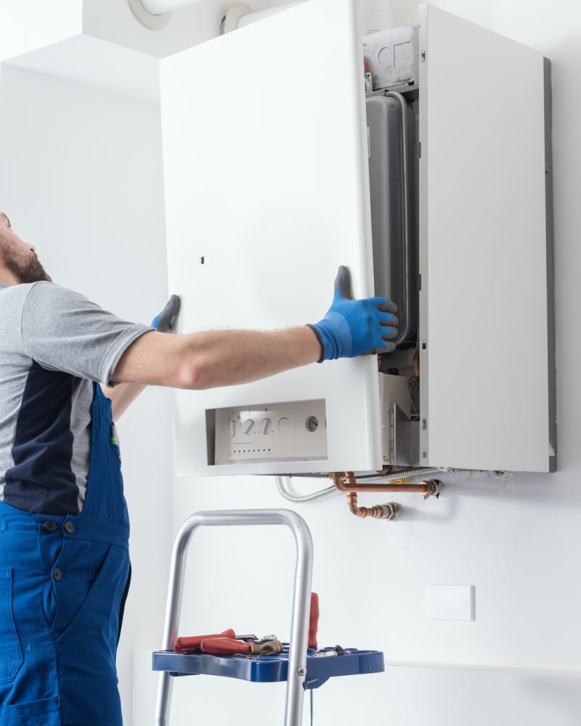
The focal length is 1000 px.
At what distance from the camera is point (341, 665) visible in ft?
5.73

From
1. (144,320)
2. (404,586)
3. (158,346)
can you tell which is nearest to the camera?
(158,346)

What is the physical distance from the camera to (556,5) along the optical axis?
2.24m

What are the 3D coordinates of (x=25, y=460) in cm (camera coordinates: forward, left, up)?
(169, 45, -17)

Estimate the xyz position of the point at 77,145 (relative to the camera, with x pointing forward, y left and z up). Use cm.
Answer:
(272, 58, 59)

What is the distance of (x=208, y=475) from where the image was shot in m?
2.08

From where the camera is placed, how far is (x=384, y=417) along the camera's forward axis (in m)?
1.88

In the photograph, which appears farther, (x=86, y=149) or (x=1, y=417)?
(x=86, y=149)

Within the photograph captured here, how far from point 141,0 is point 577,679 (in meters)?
1.90

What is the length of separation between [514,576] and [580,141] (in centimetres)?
97

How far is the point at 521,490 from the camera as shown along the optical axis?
2.23 meters

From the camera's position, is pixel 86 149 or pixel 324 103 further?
pixel 86 149

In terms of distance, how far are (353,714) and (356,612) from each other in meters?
0.24

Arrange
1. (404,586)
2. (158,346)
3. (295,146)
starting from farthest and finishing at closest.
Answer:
(404,586) → (295,146) → (158,346)

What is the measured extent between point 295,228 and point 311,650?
789mm

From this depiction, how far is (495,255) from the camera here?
2.04m

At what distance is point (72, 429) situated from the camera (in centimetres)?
175

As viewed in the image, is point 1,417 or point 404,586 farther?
point 404,586

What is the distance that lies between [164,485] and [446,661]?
3.30 ft

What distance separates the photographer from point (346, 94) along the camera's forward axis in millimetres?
1811

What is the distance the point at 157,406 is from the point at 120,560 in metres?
1.15

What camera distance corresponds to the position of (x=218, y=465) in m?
2.06

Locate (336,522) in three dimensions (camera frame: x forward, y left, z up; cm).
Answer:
(253, -12, -40)
